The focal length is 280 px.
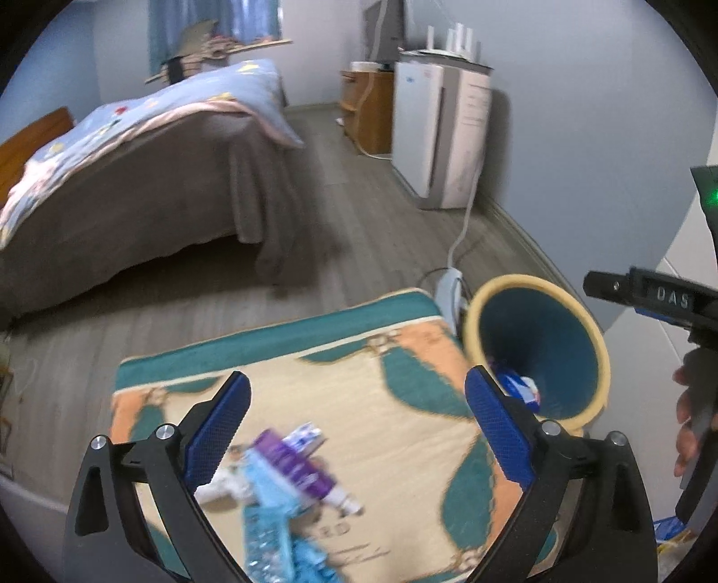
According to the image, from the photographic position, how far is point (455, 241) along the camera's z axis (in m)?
0.901

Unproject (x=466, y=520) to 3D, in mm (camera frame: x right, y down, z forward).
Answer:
(111, 235, 202)

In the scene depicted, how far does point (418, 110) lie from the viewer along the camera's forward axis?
812 millimetres

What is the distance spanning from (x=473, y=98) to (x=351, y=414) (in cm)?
98.1

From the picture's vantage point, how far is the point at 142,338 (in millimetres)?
617

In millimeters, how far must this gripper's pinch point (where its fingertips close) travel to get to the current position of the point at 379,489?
203

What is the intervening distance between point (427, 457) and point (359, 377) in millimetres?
127

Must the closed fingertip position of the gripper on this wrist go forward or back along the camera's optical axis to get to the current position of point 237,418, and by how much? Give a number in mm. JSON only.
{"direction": "back", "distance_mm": 39}

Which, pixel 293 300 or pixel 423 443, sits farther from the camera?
pixel 293 300

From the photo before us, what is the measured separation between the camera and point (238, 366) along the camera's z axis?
0.329m

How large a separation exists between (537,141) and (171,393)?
1087 millimetres

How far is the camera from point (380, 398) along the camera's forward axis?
12.19 inches

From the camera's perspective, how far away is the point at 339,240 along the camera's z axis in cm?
89.0

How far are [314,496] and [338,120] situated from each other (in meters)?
2.483

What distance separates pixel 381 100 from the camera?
3.915 feet

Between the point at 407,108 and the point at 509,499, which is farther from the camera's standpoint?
the point at 407,108

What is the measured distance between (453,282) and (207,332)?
0.643 metres

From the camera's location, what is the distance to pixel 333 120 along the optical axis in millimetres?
2094

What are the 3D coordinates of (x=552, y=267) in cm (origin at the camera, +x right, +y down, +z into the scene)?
(61.1, -8.9, 72.1)

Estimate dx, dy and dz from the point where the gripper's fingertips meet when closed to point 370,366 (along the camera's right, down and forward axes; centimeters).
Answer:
(1.3, 5.2, 20.6)

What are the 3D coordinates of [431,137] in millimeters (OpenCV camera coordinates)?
(243, -542, 814)

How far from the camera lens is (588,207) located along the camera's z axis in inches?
20.90

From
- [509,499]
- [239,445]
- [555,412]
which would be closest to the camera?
[509,499]

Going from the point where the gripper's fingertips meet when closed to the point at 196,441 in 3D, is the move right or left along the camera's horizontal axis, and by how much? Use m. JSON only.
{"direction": "left", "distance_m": 0.048}

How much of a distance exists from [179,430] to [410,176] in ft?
3.779

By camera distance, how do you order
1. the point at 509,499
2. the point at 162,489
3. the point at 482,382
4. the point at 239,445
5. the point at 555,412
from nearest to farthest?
the point at 162,489
the point at 482,382
the point at 509,499
the point at 239,445
the point at 555,412

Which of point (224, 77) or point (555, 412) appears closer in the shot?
point (555, 412)
